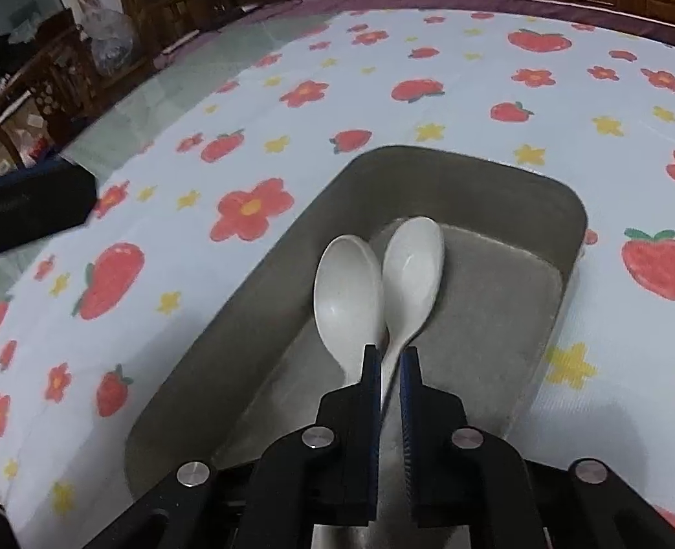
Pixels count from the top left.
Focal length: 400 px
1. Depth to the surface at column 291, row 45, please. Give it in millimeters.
548 mm or so.
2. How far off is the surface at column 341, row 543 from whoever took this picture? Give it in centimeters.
Looks like 13.9 cm.
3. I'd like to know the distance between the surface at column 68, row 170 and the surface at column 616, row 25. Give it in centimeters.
That's roughly 104.1 cm.
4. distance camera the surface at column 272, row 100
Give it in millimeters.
Maybe 419 mm.
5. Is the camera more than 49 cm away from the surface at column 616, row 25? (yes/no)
Yes.
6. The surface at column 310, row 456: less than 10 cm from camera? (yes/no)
Yes.
